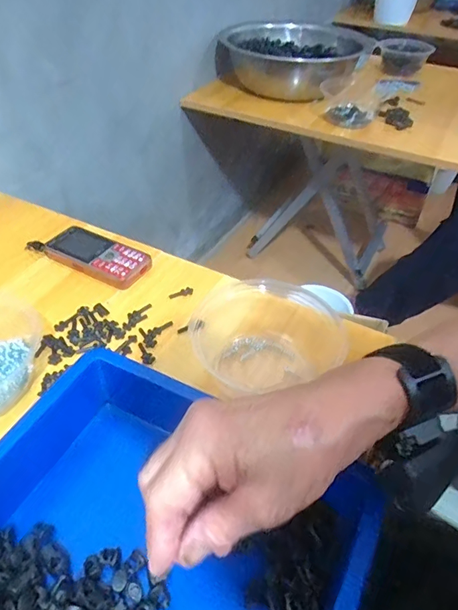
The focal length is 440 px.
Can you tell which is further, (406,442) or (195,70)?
(195,70)

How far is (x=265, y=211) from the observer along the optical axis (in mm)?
1637

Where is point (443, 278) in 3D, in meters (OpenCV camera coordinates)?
(0.461, -0.057, 0.949)

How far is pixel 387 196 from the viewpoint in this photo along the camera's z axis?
1.52m

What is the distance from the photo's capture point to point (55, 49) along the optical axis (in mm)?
678

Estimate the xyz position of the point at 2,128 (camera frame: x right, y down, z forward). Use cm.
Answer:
(-33.9, -26.5, 66.0)

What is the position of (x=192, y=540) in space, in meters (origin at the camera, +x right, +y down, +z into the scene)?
(-0.020, 0.131, 0.245)

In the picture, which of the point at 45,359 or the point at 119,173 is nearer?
the point at 45,359

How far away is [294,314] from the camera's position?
0.49 m

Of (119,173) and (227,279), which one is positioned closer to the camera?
(227,279)

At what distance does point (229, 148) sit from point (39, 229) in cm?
96.4

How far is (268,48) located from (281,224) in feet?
1.55

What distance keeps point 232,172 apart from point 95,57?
0.81 m

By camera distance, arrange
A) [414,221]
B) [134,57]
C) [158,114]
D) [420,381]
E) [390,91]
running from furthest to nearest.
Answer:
[414,221], [390,91], [158,114], [134,57], [420,381]

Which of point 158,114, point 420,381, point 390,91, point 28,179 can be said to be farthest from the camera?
point 390,91

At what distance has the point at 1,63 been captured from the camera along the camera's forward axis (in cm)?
62.0

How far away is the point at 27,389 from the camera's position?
1.335ft

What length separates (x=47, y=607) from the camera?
267 mm

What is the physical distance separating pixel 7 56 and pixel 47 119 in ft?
0.36

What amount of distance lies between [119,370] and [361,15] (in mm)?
1905

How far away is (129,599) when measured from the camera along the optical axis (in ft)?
0.92

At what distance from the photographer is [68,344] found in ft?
1.47

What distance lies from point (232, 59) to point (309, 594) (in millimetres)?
1042
